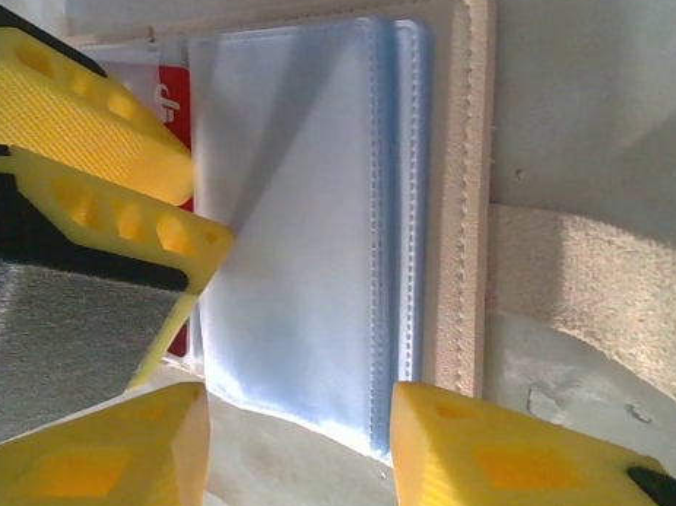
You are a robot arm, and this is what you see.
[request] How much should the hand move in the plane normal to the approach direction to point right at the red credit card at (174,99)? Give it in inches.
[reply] 1.3 inches to the left / 1.1 inches up
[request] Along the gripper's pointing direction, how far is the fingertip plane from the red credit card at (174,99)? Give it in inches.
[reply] 3.3 inches
